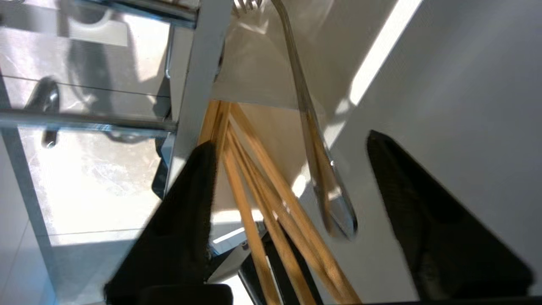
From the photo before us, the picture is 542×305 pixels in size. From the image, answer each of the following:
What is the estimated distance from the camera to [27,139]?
67.1 cm

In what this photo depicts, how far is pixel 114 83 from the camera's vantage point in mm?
644

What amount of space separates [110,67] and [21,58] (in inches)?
6.23

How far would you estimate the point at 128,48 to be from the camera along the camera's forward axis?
607 millimetres

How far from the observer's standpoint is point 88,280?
110.3 cm

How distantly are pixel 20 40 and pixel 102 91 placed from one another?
0.531 ft

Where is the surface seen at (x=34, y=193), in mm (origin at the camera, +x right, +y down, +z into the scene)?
(-668, 108, 771)

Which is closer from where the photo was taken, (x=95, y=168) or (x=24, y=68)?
(x=24, y=68)

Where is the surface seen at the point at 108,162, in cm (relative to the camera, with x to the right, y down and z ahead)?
(-45.8, 1.9, 77.4)

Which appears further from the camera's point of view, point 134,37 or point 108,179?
point 108,179

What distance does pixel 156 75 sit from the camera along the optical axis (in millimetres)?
663

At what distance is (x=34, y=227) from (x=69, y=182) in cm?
18.1

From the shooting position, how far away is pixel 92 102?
2.156 ft

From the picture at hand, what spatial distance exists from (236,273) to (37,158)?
665mm

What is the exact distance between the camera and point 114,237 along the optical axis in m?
0.978

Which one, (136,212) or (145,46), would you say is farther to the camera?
(136,212)

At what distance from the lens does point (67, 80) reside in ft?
1.997

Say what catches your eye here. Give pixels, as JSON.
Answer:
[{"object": "slim silver metal utensil", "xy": [316, 157]}, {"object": "light wooden chopsticks", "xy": [254, 187]}]
